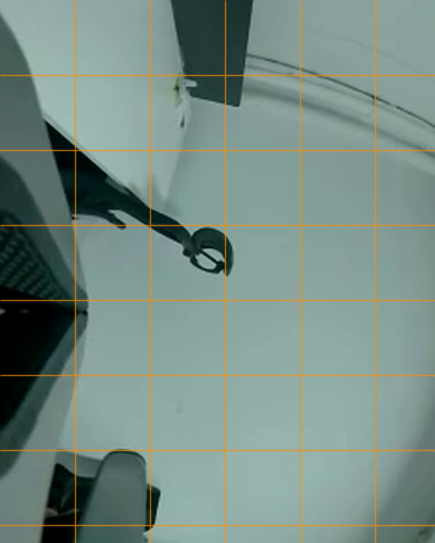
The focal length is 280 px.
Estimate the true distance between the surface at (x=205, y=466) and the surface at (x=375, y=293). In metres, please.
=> 1.51 m.
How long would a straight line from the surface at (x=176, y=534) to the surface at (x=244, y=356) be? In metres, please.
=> 1.58 m.
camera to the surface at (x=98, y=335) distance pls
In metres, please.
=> 1.52 m.
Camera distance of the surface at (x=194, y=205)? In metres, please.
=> 1.45 m.
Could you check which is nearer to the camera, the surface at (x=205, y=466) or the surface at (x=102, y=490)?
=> The surface at (x=102, y=490).
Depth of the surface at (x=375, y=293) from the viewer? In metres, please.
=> 1.45 m.
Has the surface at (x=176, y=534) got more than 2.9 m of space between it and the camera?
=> No.
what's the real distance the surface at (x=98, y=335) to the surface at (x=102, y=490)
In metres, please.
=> 1.57 m.
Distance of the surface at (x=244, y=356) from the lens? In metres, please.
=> 1.50 m.
